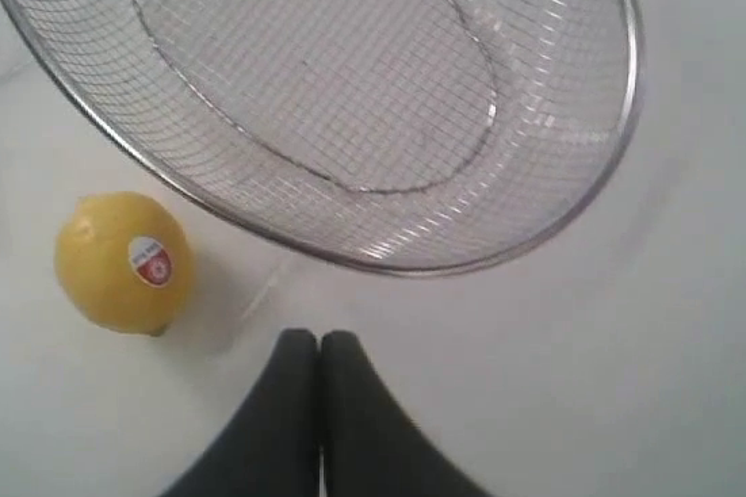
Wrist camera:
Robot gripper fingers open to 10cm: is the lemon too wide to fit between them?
No

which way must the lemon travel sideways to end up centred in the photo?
Right

